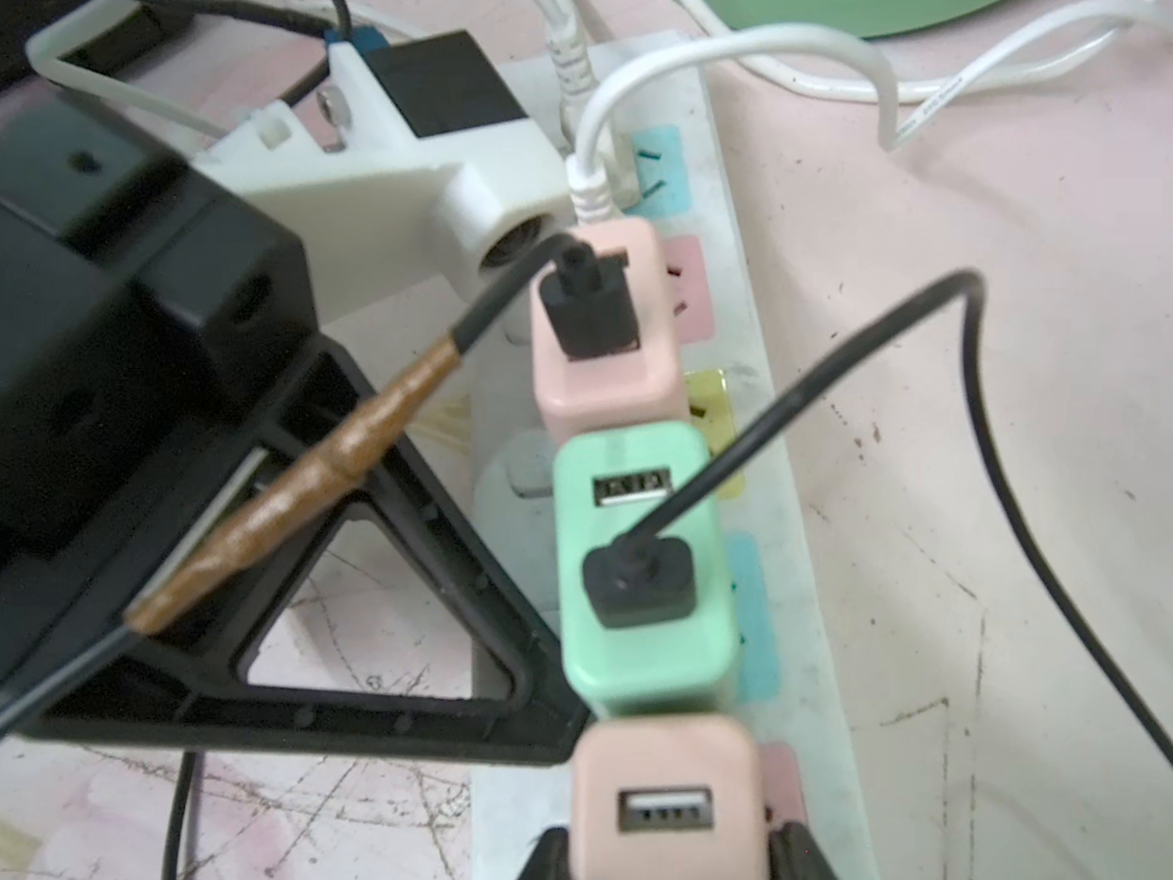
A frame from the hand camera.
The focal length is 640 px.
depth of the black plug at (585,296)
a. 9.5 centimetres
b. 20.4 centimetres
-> a.
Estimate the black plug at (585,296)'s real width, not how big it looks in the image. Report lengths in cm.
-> 1.3 centimetres
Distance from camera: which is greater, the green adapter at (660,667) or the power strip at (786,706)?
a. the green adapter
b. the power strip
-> b.
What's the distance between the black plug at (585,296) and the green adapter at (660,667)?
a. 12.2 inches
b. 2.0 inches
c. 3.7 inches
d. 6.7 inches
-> b.
